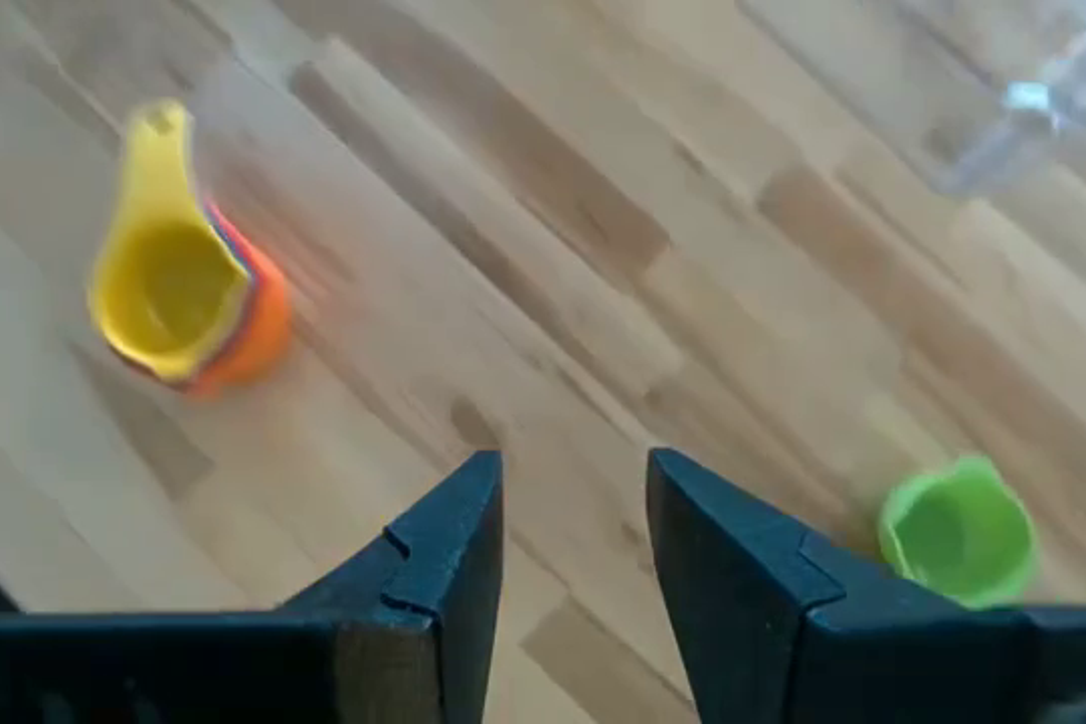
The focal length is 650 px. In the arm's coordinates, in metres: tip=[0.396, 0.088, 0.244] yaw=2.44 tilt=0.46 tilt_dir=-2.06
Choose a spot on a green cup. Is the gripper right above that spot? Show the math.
Green cup: pixel (958, 535)
Where the gripper would land: (587, 440)
Error right in the image ≈ 0.195 m
Error up in the image ≈ -0.049 m
Image right, in the arm's axes = (cos(yaw), sin(yaw)) = (cos(2.44), sin(2.44)) = (-0.764, 0.645)
Image up, in the arm's axes = (-sin(yaw), cos(yaw)) = (-0.645, -0.764)
Move = error right * image right + error up * image up = 0.195 * (-0.764, 0.645) + (-0.049) * (-0.645, -0.764) = (-0.117, 0.163) m
New position = tip + move = (0.396, 0.088) + (-0.117, 0.163) = (0.279, 0.251) m
Length of the move = sqrt((-0.117)^2 + 0.163^2) = 0.201 m
Lined up (within 0.02 m)? 0.201 >= 0.02, so no
